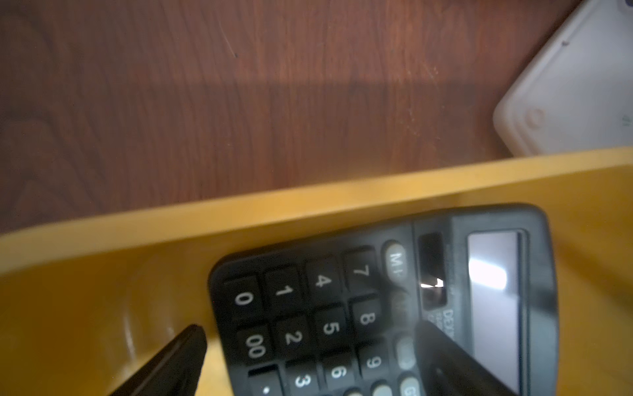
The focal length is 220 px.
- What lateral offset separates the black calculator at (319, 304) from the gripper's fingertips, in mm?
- For the black calculator at (319, 304): 3 mm right.
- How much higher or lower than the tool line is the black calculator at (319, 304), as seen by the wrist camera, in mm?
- Shift 18 mm up to line up.
